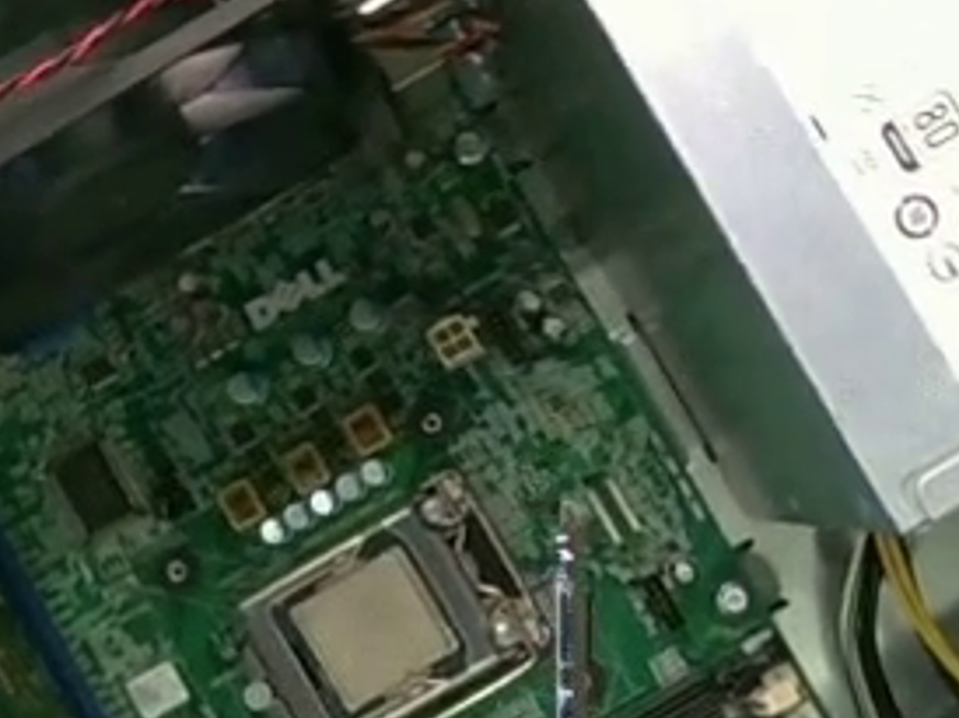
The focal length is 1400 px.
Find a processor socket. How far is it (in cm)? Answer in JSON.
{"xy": [393, 632], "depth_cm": 34.5}
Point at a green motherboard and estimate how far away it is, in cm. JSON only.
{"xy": [197, 562], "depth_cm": 35.3}
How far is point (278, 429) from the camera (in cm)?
35.3
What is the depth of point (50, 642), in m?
0.344
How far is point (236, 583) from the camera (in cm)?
35.2
